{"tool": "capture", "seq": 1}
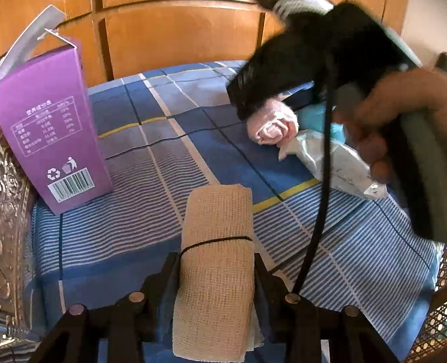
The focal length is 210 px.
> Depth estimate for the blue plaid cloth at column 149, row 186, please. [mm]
164 mm
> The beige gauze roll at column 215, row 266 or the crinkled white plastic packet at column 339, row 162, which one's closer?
The beige gauze roll
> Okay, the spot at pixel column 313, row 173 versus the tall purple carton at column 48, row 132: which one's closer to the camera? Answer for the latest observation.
The tall purple carton at column 48, row 132
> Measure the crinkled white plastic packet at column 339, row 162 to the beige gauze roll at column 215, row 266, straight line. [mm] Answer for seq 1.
142 mm
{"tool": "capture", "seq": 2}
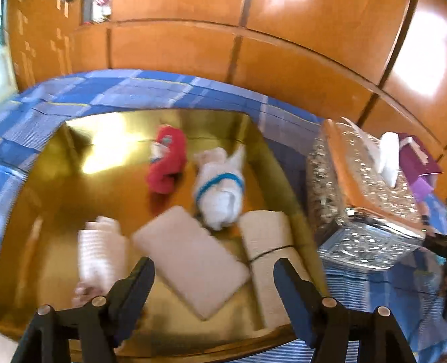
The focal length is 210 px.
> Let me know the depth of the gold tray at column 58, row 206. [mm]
185 mm
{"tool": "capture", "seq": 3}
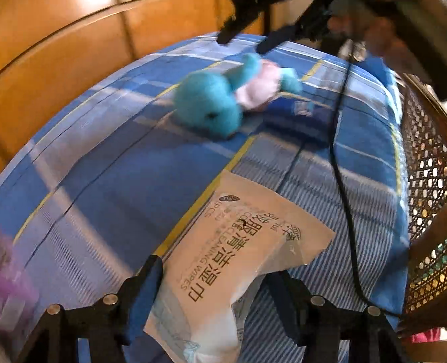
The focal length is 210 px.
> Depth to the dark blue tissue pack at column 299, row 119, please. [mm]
187 mm
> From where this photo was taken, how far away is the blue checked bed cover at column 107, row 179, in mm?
188 mm
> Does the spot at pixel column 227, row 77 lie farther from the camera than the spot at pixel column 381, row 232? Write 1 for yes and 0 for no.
1
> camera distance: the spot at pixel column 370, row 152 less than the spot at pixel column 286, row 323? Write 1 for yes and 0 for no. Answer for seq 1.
0
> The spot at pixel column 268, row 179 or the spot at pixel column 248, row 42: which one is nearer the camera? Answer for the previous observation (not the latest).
The spot at pixel column 268, row 179
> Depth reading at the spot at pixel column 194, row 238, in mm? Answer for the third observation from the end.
106 mm
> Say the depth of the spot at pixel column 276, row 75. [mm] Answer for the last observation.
191 mm
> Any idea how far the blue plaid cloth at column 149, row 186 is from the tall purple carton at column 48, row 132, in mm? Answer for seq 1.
94 mm
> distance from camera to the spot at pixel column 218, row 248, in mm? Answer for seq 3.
92 mm
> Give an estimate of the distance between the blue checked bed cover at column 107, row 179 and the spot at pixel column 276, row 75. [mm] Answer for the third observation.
204 mm
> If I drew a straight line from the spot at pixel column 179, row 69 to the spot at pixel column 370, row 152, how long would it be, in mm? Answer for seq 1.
391 mm
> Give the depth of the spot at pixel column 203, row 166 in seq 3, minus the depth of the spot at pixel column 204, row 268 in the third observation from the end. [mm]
96 mm
